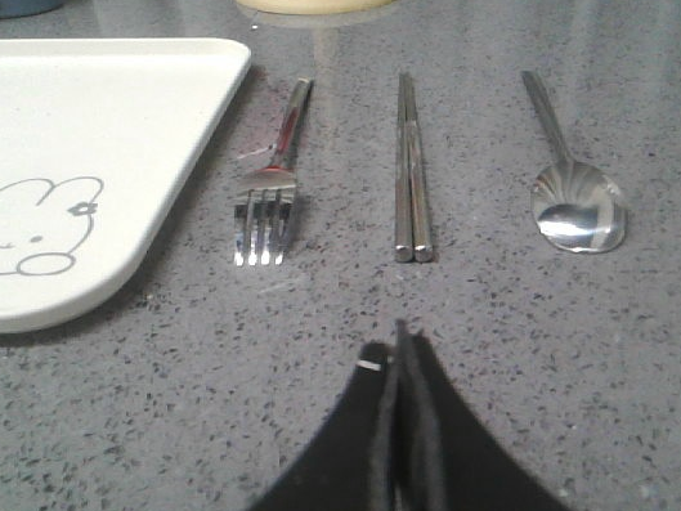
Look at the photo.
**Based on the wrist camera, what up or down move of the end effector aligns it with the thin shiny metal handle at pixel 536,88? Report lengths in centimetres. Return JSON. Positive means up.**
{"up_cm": 1.1}

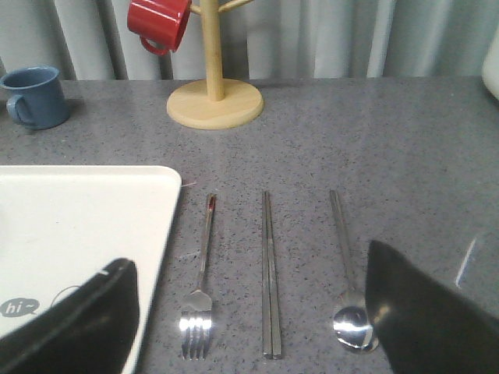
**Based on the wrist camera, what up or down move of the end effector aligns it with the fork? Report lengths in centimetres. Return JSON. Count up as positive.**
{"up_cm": -14.1}

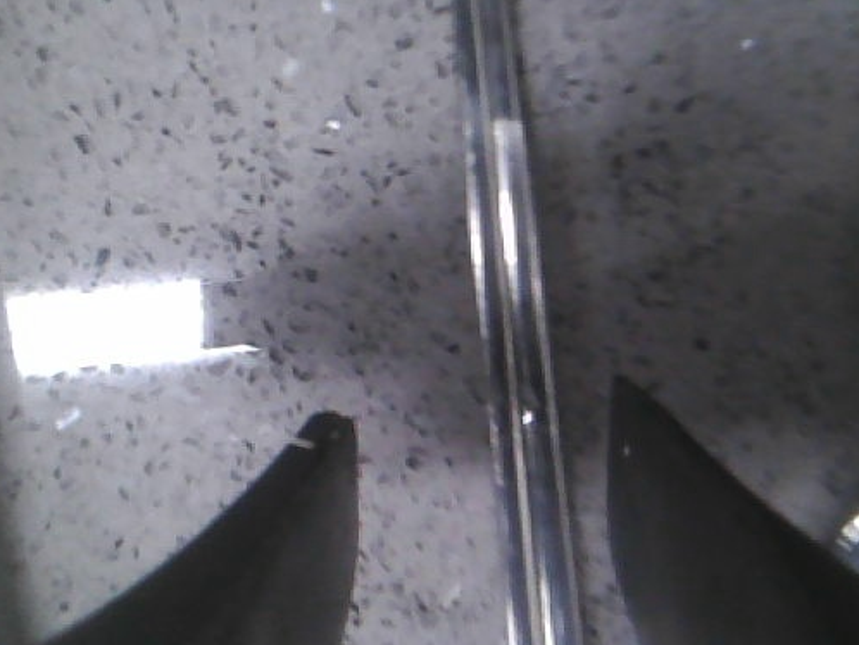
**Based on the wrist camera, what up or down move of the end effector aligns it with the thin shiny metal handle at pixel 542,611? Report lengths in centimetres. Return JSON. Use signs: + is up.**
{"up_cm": -4.8}

